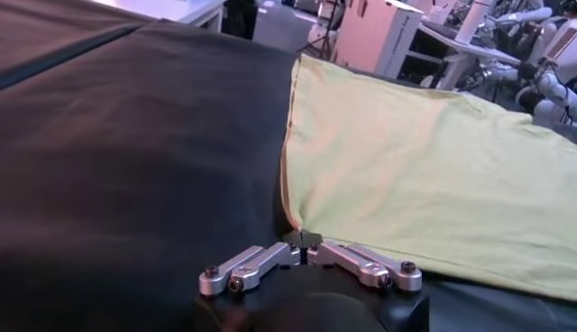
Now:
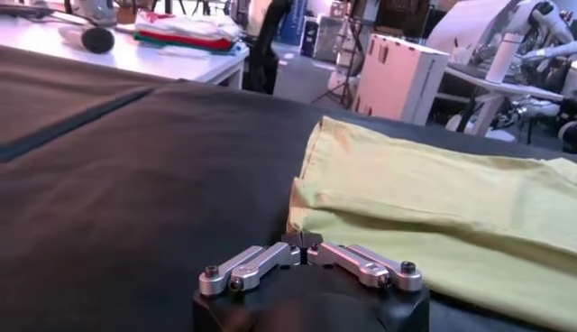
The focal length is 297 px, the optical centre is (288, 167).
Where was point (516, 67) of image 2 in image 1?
[488, 30]
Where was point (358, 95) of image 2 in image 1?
[336, 48]
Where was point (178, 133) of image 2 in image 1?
[168, 68]
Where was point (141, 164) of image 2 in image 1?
[139, 91]
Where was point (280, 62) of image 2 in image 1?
[260, 10]
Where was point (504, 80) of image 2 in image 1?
[471, 42]
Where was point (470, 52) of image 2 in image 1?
[447, 12]
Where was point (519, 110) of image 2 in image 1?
[485, 73]
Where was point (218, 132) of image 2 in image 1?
[204, 69]
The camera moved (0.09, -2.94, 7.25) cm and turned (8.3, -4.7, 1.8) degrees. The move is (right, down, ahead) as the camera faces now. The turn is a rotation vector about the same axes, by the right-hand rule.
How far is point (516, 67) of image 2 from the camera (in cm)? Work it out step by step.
Same point in image 1: (488, 30)
Lens distortion: small
Without the rotation = (488, 30) rotated by (-8.3, 4.7, -1.8) degrees = (509, 66)
Shift in x = 509 - 516 = -7 px, too small to triangulate
Estimated depth ~ 230.8 cm
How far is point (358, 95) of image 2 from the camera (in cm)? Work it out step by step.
Same point in image 1: (336, 48)
Lens distortion: small
Without the rotation = (336, 48) rotated by (-8.3, 4.7, -1.8) degrees = (356, 92)
Shift in y = 92 - 95 = -3 px, too small to triangulate
Estimated depth ~ 177.4 cm
